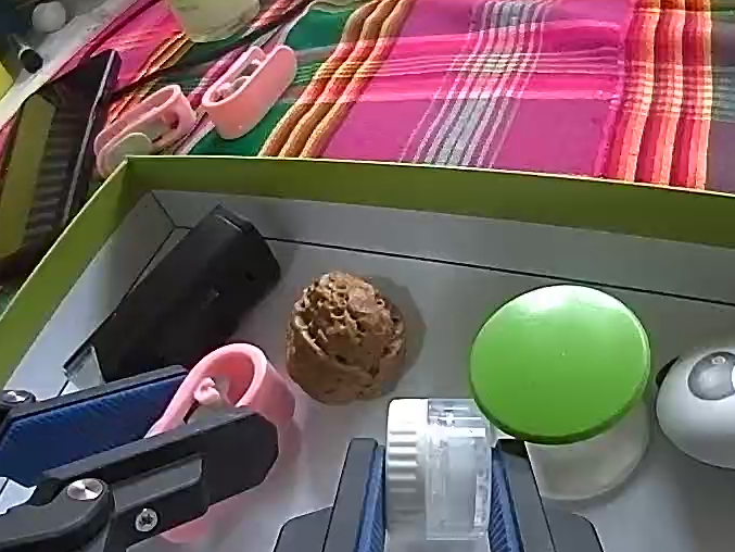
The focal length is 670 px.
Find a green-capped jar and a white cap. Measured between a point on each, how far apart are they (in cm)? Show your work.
Green-capped jar: pixel (565, 380), depth ≈ 11.6 cm
White cap: pixel (433, 466), depth ≈ 11.3 cm
Offset in the image plane ≈ 2.7 cm
Depth offset = 11.6 - 11.3 = 0.3 cm
Straight-line distance = √(offset in the image plane² + depth offset²) = √(2.7² + 0.3²) = 2.7 cm
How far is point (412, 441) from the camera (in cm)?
11.4
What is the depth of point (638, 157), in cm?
18.8
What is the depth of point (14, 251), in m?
0.250
